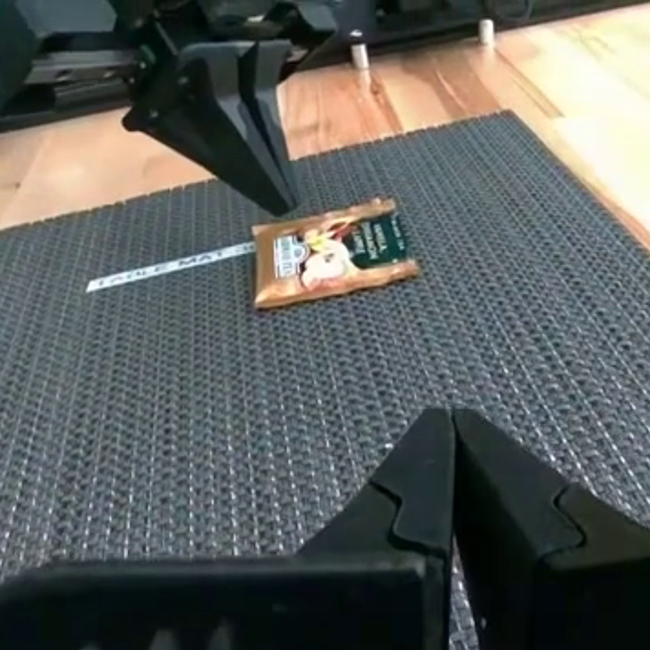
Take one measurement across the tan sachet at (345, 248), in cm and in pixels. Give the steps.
Real size ~ 7.5 cm
Edge pixels: (257, 269), (403, 236)
Size in the image = sqrt((403 - 257)**2 + (269 - 236)**2) = 150 px
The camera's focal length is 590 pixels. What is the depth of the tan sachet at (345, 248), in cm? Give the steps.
Depth = focal length * real size / size in the image = 590 * 7.5 / 150 = 29.5 cm
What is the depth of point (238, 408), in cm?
23.8
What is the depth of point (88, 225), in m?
0.356
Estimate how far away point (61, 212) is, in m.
0.374
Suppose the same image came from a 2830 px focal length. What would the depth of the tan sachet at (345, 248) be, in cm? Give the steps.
Depth = focal length * real size / size in the image = 2830 * 7.5 / 150 = 141.5 cm
